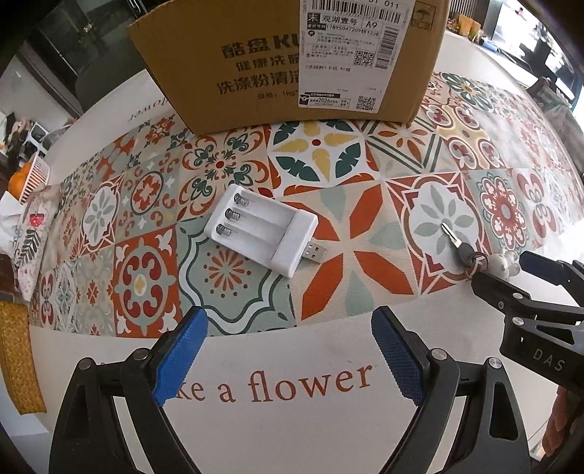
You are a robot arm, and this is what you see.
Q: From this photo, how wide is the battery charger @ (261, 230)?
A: Around 4.8 centimetres, I'd say.
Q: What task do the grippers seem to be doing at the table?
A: Handling small objects on the table
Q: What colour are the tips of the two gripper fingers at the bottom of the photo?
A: The fingertips are blue.
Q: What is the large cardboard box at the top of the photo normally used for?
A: Packing and shipping goods
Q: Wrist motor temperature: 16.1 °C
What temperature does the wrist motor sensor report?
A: 16.1 °C
